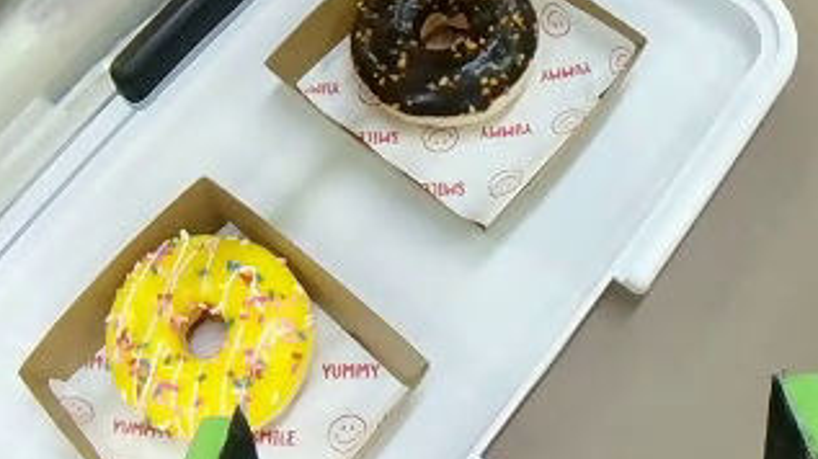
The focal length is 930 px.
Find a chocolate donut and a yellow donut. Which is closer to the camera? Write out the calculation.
Chocolate donut: at (445, 37), depth ≈ 44.8 cm
Yellow donut: at (197, 277), depth ≈ 39.5 cm
Comparison: 39.5 < 44.8
Answer: yellow donut
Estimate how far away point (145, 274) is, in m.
0.40
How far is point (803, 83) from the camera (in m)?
0.48
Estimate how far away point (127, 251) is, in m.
0.41
